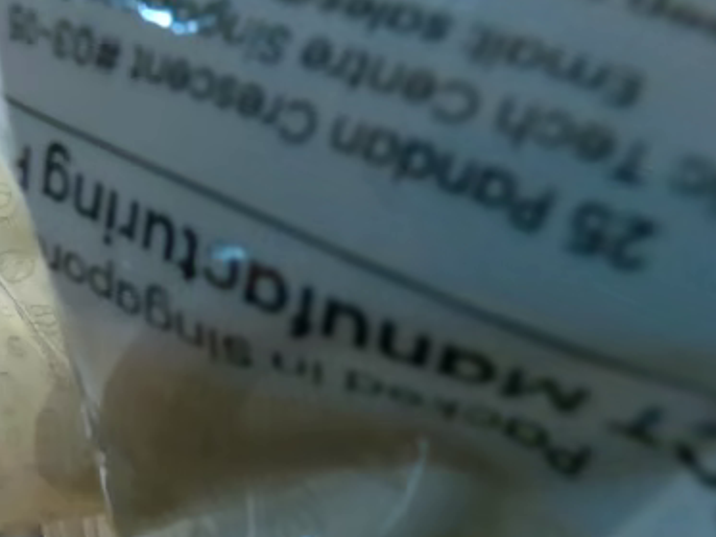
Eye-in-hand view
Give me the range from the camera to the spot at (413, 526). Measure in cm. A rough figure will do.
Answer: 6 cm
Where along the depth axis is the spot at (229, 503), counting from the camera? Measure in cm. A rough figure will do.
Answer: 7 cm
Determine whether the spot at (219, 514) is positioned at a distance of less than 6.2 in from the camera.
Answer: Yes
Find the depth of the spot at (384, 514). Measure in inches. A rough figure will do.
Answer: 2 in
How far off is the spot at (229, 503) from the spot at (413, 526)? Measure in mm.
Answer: 21 mm
